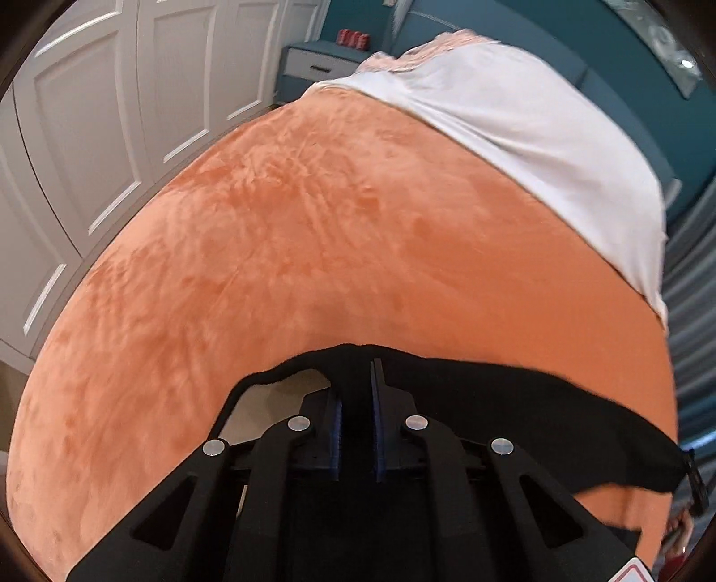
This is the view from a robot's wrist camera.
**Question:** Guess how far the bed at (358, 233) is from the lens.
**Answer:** 34.3 centimeters

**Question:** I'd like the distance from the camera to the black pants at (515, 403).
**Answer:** 19.7 centimeters

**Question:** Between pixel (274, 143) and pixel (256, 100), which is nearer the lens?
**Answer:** pixel (274, 143)

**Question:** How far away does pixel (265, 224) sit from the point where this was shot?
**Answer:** 30.6 centimeters

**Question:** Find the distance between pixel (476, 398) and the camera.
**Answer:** 19.4 centimeters

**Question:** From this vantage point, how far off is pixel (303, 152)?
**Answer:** 39.6 centimeters

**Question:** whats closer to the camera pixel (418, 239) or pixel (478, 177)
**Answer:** pixel (418, 239)

